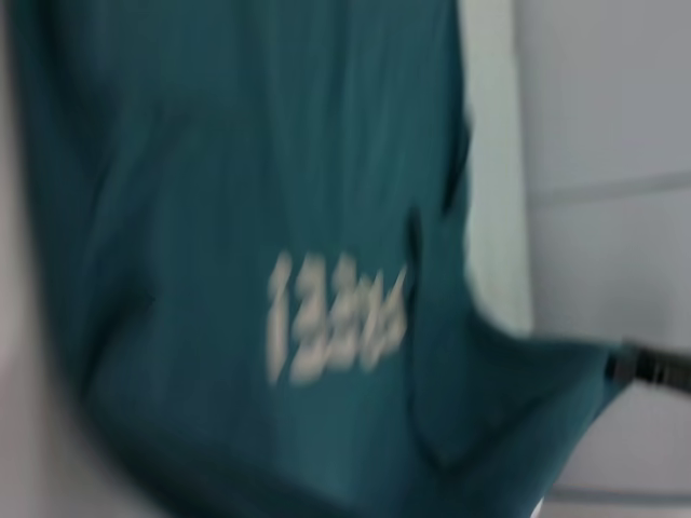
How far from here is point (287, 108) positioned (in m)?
0.339

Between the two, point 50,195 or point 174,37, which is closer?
point 50,195

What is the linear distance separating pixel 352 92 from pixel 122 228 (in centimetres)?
22.8

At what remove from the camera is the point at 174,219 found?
9.90 inches

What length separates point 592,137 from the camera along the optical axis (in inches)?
34.69

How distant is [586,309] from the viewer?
880 mm

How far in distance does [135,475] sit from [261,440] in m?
0.068

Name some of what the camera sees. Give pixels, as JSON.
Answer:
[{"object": "letters", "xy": [336, 317]}]

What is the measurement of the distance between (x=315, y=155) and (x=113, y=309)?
171 mm

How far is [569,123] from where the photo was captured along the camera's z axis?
2.937 ft

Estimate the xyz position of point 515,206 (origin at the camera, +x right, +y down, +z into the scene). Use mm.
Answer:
(236, -76, 880)

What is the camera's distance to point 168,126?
252 mm

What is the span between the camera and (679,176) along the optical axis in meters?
0.828

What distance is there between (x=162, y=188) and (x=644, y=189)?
75.8cm

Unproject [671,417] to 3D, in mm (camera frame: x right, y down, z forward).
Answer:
(416, 192, 832)

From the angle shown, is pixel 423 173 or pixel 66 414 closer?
pixel 66 414

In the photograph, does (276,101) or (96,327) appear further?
(276,101)

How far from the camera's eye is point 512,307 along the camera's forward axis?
812 millimetres
